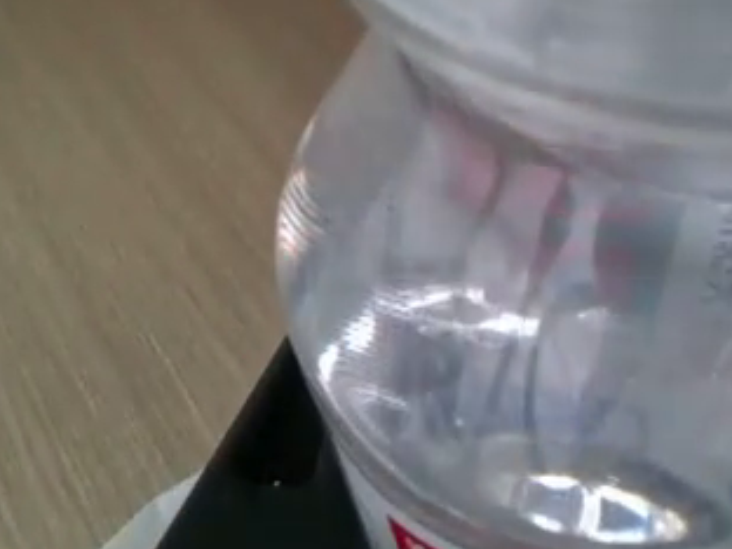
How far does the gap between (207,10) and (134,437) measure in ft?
0.647

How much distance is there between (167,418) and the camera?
26.0 cm

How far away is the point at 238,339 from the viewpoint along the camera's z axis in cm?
27.2

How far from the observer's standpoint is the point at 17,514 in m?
0.250

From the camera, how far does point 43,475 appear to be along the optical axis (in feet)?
0.837

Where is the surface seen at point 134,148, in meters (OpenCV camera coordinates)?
(-0.088, -0.049, 0.321)

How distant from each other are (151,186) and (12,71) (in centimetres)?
9.1

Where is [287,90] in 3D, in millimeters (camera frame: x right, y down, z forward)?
(-31, -77, 330)

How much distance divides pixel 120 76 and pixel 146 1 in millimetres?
46

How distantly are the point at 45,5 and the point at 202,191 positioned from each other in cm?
13.4

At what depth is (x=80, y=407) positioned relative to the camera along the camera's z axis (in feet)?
0.872

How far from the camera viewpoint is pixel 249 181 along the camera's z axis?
307mm

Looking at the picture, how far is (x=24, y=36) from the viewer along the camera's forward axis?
1.183 feet

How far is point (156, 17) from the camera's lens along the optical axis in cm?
36.0

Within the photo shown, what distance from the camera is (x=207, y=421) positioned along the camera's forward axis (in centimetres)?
25.8

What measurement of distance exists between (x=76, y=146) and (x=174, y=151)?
39 mm

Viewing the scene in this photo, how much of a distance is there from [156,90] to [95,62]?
0.033 m

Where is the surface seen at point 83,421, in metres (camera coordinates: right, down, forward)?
(-0.088, 0.047, 0.263)
